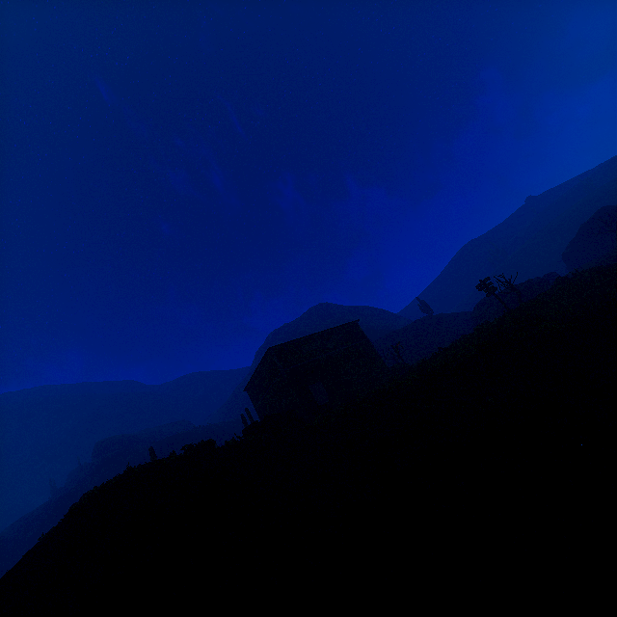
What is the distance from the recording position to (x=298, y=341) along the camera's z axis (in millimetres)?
26422

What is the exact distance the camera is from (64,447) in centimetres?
7325

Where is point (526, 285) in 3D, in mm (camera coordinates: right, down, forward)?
(25017, -2596, 35344)

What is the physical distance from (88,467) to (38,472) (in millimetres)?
22773

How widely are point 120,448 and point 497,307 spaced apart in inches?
2398

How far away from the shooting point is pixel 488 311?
37219mm

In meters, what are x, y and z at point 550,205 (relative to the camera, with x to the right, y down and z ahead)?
(61.70, -26.13, 78.50)

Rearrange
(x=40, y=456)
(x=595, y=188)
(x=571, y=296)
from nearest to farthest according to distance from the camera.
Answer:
1. (x=571, y=296)
2. (x=595, y=188)
3. (x=40, y=456)

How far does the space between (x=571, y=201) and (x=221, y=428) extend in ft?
306

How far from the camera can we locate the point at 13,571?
8.55m

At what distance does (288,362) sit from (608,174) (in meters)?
92.1

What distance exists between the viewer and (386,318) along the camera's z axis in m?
69.4

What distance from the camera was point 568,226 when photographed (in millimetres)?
58125

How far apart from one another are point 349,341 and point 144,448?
41279 mm

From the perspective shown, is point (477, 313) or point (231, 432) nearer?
point (477, 313)

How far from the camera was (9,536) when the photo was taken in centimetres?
4247

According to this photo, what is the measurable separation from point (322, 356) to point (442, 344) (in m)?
22.7

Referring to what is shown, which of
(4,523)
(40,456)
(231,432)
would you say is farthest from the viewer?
(40,456)

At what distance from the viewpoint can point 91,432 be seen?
260ft

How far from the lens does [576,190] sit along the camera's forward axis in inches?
2950

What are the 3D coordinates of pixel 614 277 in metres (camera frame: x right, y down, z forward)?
(17.87, -1.83, 18.02)

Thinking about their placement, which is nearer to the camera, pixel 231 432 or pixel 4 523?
pixel 231 432
